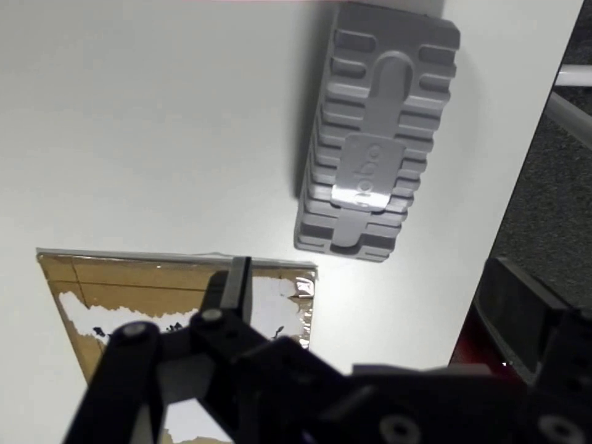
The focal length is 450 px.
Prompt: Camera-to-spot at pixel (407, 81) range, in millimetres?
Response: 186 mm.

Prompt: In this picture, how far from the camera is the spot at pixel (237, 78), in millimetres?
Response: 240 mm.

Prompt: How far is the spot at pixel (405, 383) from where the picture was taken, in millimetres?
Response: 93 mm.

